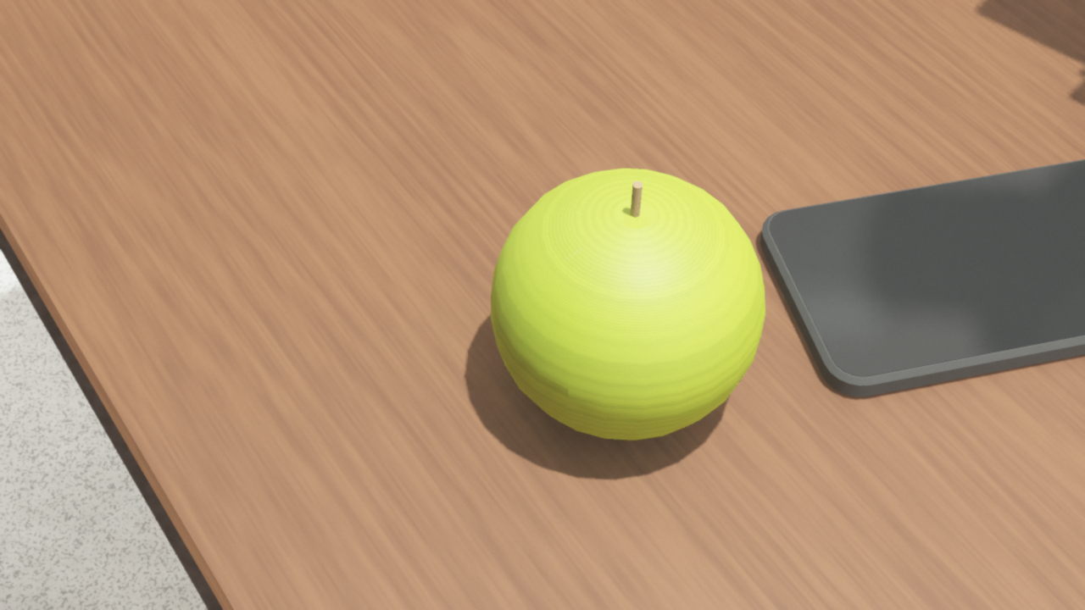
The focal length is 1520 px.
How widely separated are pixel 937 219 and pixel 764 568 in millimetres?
135

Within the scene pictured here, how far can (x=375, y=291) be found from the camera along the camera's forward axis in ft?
1.480

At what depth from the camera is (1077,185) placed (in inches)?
18.70

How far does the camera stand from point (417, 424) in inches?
16.46

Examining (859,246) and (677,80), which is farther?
(677,80)

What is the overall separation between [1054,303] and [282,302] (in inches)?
8.88

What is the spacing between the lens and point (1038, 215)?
465 millimetres

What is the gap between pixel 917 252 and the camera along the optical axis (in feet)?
1.490

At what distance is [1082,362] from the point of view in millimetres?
437

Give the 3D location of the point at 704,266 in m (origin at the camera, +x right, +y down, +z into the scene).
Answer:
(0.040, -0.010, 0.375)

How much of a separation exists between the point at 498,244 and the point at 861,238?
11.0cm

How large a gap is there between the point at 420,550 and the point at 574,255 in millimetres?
87

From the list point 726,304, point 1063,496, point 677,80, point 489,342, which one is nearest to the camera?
point 726,304

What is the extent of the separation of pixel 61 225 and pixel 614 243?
19.0cm

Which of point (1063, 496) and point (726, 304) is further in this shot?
point (1063, 496)

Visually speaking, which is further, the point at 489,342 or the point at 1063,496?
the point at 489,342

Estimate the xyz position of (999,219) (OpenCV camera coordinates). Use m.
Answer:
(0.140, -0.026, 0.464)

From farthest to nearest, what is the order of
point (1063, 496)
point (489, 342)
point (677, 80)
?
point (677, 80) → point (489, 342) → point (1063, 496)

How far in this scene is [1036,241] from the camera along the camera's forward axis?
1.502 ft

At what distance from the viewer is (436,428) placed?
41.7 cm

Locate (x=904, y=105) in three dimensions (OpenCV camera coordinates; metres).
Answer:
(0.122, -0.067, 0.511)

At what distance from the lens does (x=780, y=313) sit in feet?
1.469

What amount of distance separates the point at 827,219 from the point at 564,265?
0.121 metres
